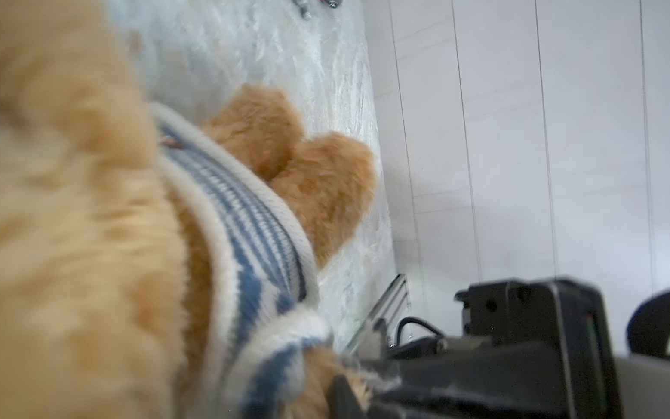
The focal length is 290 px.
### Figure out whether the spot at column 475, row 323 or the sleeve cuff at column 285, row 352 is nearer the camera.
the sleeve cuff at column 285, row 352

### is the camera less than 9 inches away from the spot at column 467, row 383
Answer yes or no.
yes

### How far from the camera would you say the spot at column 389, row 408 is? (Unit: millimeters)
~95 millimeters

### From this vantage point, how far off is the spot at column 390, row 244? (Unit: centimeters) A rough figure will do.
~67 centimeters

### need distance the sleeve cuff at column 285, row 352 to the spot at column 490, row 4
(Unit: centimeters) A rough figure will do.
~76 centimeters

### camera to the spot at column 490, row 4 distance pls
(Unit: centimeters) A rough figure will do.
~63 centimeters

